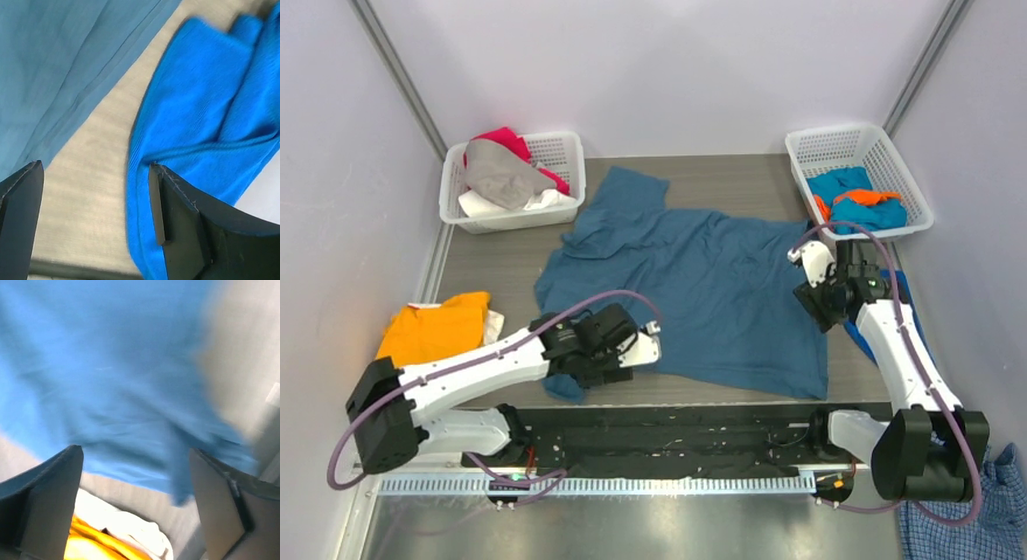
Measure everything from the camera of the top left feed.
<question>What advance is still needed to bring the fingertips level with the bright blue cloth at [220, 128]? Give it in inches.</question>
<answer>3.6</answer>
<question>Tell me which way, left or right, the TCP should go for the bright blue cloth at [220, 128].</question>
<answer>right</answer>
